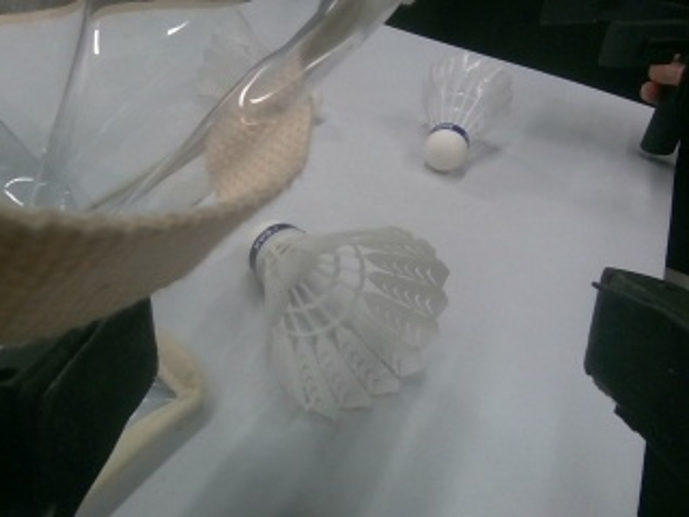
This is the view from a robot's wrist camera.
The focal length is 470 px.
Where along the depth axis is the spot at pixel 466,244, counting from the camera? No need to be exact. Around 24 cm.
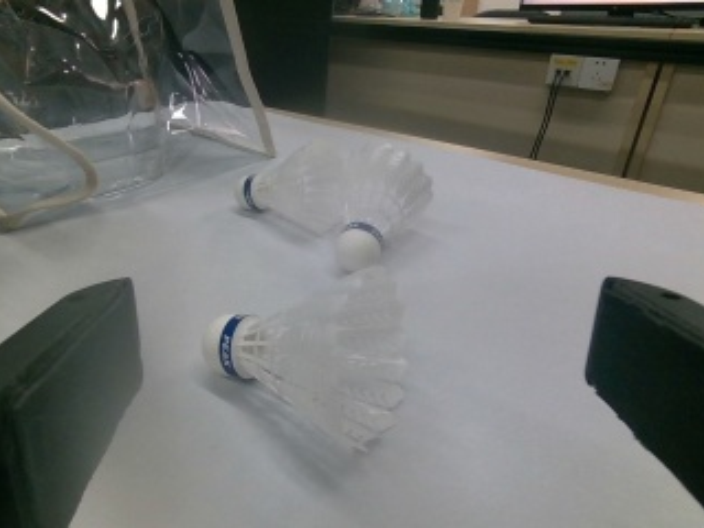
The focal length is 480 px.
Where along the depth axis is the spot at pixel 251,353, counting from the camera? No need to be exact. Around 18 cm.
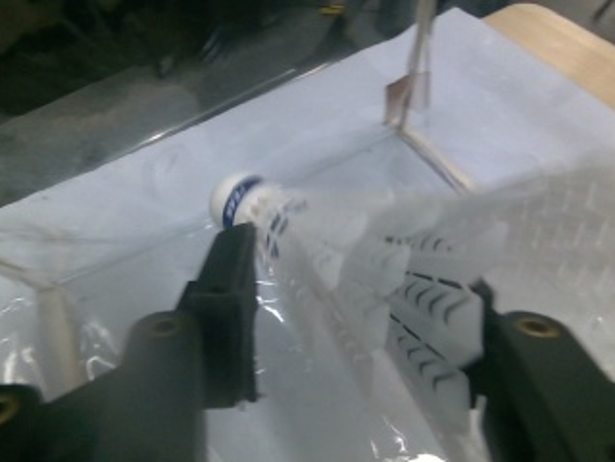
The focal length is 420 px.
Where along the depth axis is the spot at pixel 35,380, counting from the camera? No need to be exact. Around 20 cm.
